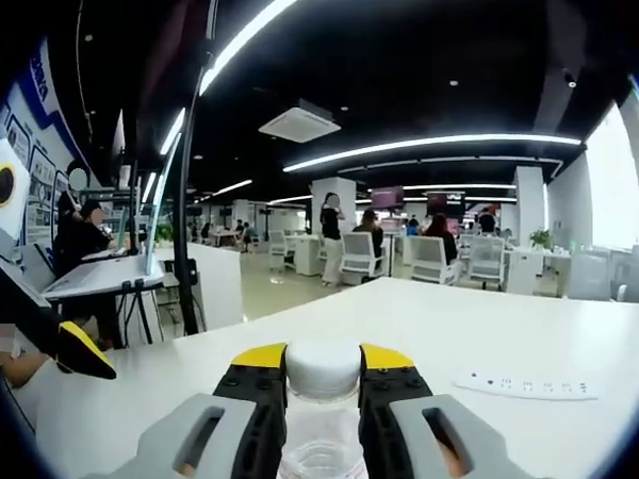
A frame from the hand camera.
The surface at 410,175 — depth? Answer in a sentence. -> The surface at 410,175 has a depth from the camera of 535 centimetres.
what is distance of the surface at 504,210 to the camera
Answer in a sentence. -> The camera is separated from the surface at 504,210 by 408 centimetres.
Is the surface at 310,70 farther from the camera than the surface at 272,323? Write 1 for yes and 0 for no. -> 1
